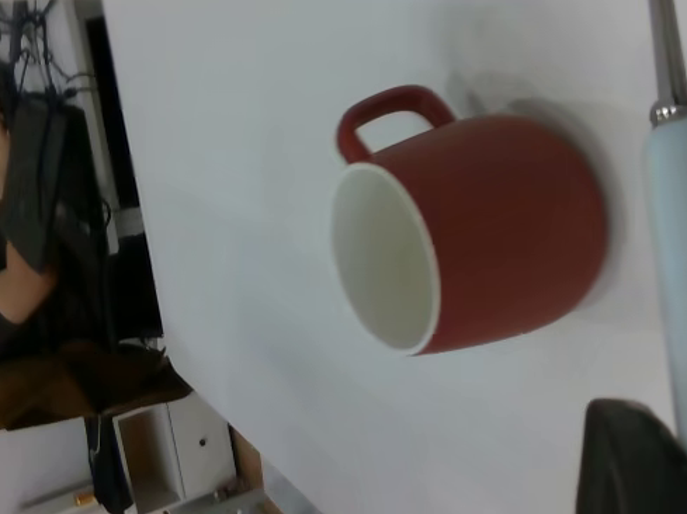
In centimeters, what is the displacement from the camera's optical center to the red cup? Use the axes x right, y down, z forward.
[4.8, -0.2, 30.5]
